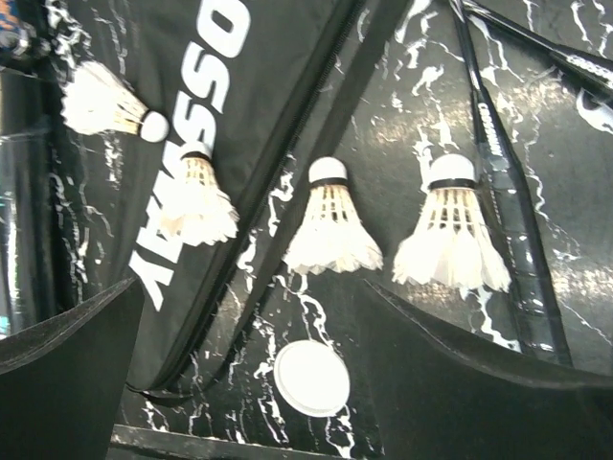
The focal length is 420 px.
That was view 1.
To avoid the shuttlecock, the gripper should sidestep left.
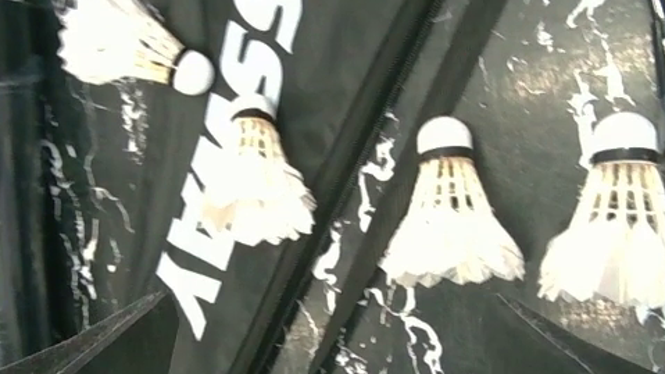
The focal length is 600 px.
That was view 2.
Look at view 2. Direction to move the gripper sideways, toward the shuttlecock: right.
